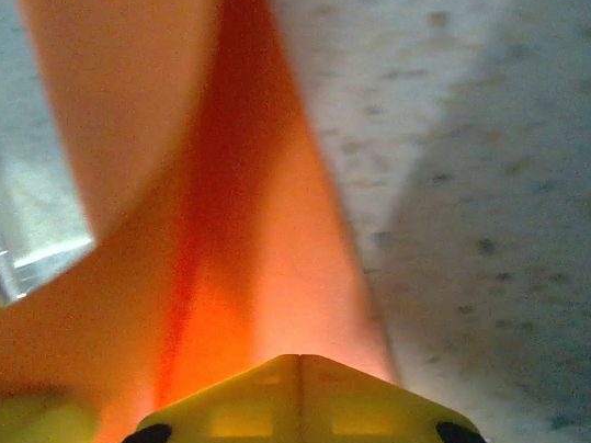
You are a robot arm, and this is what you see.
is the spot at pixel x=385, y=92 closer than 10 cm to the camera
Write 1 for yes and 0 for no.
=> 1
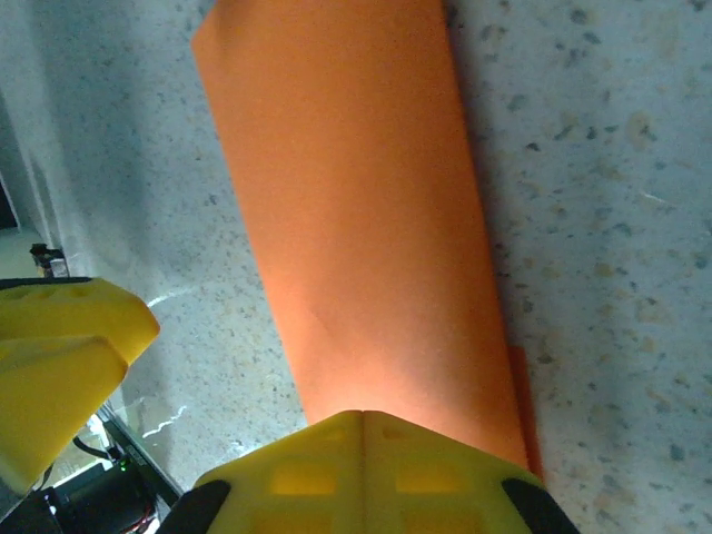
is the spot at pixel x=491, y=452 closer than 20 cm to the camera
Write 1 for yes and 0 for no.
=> 1
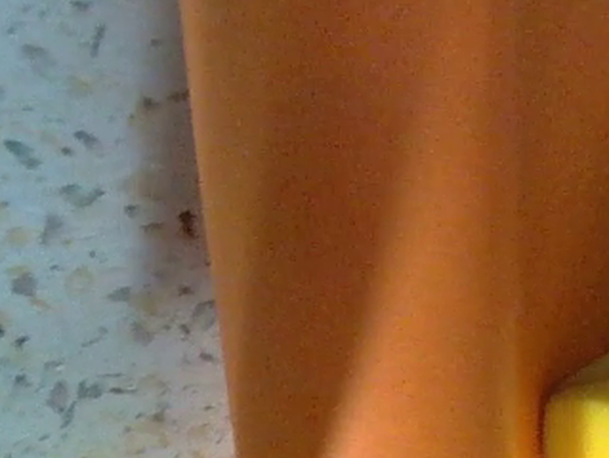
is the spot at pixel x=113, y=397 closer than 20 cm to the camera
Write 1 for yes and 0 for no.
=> 1
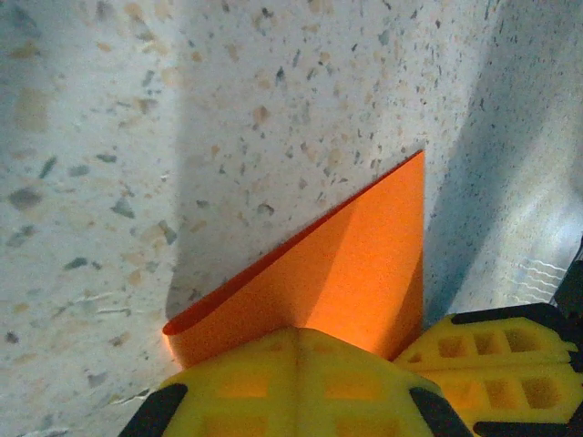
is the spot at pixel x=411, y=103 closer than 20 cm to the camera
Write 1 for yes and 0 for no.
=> 1
